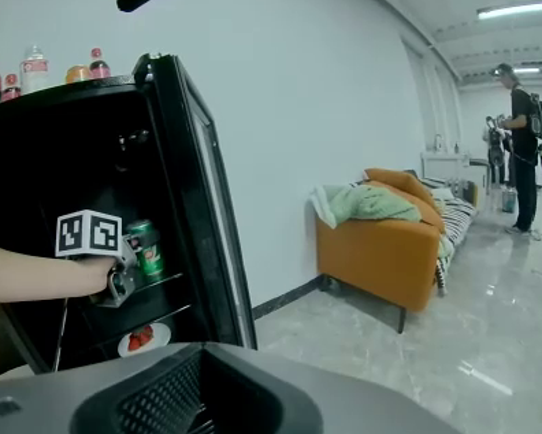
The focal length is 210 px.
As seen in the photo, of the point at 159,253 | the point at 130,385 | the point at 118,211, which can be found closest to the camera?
the point at 130,385

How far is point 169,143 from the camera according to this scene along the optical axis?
287mm

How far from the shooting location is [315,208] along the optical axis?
47.43 inches

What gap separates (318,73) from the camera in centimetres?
128.1

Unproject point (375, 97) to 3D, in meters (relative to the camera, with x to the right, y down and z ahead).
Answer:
(0.942, -1.022, 1.708)

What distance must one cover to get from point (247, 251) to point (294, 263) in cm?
35.8

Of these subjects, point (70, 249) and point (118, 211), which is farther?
point (118, 211)

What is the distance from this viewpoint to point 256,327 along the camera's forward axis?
41.55 inches

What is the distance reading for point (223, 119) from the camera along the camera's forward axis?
0.920 meters

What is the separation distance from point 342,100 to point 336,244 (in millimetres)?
999

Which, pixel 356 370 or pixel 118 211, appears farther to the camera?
pixel 356 370

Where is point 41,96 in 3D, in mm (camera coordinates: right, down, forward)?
(-316, -202, 167)

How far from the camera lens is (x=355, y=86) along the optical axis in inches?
59.96

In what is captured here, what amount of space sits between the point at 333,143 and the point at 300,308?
1061 millimetres

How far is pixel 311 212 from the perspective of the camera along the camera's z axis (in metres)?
1.294

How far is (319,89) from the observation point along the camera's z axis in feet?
4.222

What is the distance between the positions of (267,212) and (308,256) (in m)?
0.434
